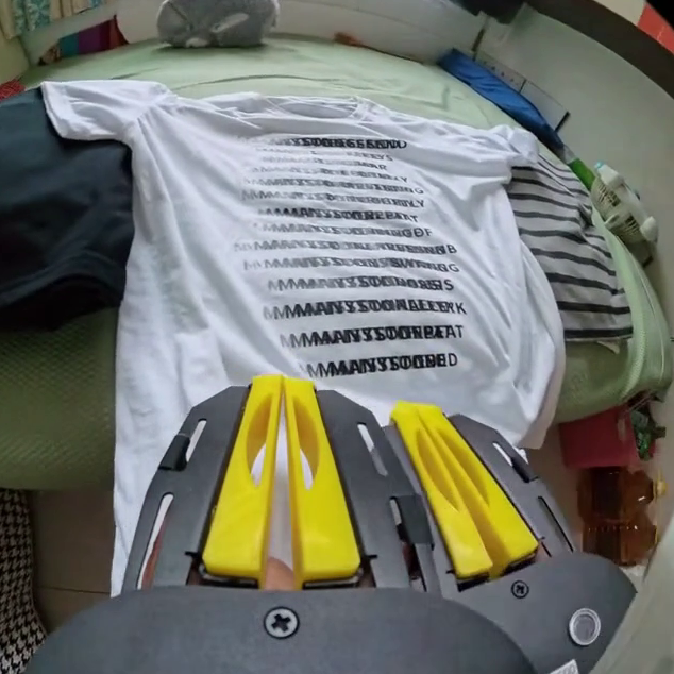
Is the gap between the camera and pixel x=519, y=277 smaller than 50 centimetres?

Yes.

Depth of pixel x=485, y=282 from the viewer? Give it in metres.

0.404

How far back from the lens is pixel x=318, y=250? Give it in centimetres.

36.6

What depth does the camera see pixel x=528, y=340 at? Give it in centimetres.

38.4

